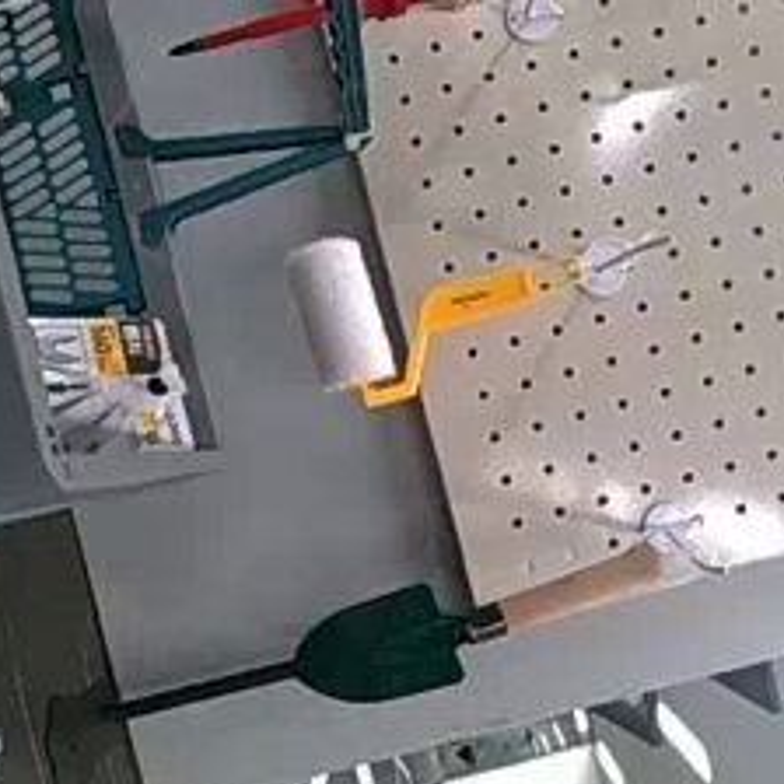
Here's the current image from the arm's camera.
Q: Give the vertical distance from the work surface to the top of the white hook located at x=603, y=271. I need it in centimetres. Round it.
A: Its top is 4 centimeters up.
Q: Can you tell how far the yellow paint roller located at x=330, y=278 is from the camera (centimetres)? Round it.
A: I'd say 40 centimeters.
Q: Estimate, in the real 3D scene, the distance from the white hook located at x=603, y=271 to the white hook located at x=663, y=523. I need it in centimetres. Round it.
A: Best guess: 17 centimeters.
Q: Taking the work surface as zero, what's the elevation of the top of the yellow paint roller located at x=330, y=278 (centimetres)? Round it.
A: Its top is 13 centimeters up.
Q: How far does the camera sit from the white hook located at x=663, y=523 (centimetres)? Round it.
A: 50 centimeters, roughly.
